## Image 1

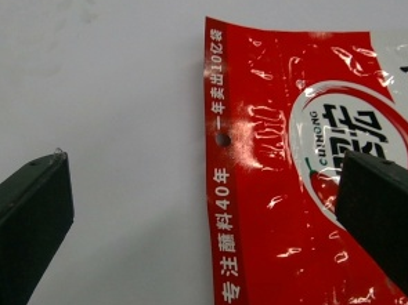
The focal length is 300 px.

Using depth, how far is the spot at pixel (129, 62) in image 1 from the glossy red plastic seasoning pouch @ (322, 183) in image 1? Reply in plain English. The segment joining the spot at pixel (129, 62) in image 1 and the glossy red plastic seasoning pouch @ (322, 183) in image 1 has a length of 13.5 cm.
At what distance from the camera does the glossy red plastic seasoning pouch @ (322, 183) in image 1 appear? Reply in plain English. The depth at the glossy red plastic seasoning pouch @ (322, 183) in image 1 is 14.7 cm.
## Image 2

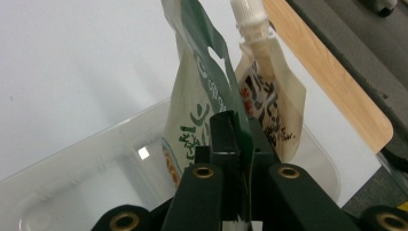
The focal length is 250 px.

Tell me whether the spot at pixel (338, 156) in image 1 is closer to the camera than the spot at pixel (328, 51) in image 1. Yes.
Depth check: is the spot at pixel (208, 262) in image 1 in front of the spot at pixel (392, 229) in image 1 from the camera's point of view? No.
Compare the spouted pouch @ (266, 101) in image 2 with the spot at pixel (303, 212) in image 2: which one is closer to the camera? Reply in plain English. When the spouted pouch @ (266, 101) in image 2 and the spot at pixel (303, 212) in image 2 are compared by distance to the camera, the closer is the spot at pixel (303, 212) in image 2.
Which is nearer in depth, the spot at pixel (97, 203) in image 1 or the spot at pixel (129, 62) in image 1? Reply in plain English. Comparing the spot at pixel (97, 203) in image 1 and the spot at pixel (129, 62) in image 1, the smaller distance from the camera belongs to the spot at pixel (97, 203) in image 1.
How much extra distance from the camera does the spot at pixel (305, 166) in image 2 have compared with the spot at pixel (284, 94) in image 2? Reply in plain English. Measured from the camera, the spot at pixel (305, 166) in image 2 sits behind the spot at pixel (284, 94) in image 2 by 8.1 cm.
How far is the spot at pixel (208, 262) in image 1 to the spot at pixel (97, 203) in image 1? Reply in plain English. The 3D distance between the spot at pixel (208, 262) in image 1 and the spot at pixel (97, 203) in image 1 comes to 6.0 cm.
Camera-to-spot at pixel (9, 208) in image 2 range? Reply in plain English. The spot at pixel (9, 208) in image 2 has a depth from the camera of 20.1 cm.
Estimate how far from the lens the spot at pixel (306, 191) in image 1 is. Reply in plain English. From where the picture was taken, the spot at pixel (306, 191) in image 1 is about 14.3 cm away.
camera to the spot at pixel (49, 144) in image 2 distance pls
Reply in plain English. The camera sees the spot at pixel (49, 144) in image 2 at a depth of 23.4 cm.
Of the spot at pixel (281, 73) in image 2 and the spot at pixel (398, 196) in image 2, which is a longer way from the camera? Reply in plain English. Of the spot at pixel (281, 73) in image 2 and the spot at pixel (398, 196) in image 2, the one sitting further away is the spot at pixel (398, 196) in image 2.
